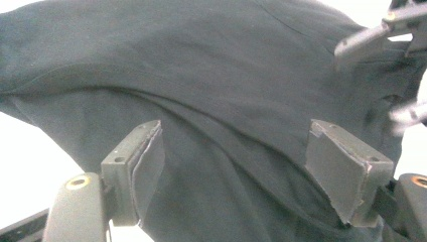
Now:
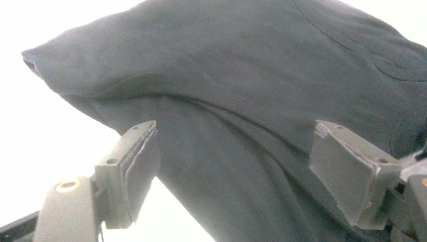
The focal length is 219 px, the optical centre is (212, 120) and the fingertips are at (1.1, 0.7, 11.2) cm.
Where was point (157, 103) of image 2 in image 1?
[93, 97]
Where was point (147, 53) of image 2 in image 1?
[81, 43]
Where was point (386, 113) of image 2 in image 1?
[337, 94]
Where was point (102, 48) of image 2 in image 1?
[25, 39]
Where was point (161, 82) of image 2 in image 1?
[96, 73]
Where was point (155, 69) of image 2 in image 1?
[88, 58]
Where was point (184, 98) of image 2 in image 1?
[125, 90]
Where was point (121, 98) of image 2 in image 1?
[48, 92]
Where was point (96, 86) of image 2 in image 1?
[15, 80]
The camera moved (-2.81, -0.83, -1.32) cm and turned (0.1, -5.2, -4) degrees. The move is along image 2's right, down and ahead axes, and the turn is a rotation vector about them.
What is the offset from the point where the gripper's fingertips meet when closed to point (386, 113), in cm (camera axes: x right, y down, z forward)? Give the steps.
Same point in image 1: (337, 94)
Lens distortion: small
Corrected for the turn = (337, 94) rotated by (-0.1, 5.2, 4) degrees = (366, 103)
Disparity in x = 366 − 386 = -20 px
Pixels from centre = 366 − 212 = 154 px
Depth = (focal length × move right − pixels from centre × move ahead) / disparity = (219 × (-2.81) − 154 × (-1.32)) / (-20) = (-615.39 − (-203.28)) / (-20) = -412.11 / (-20) = 20.6 cm
Right of the camera ≈ 16.6 cm
Down from the camera ≈ -0.7 cm
From the fingertips = (right, down, depth) − fingertips = (16.6, -0.7, 20.6) − (1.1, 0.7, 11.2) = (15.5, -1.4, 9.4) cm
Between the fingers? no
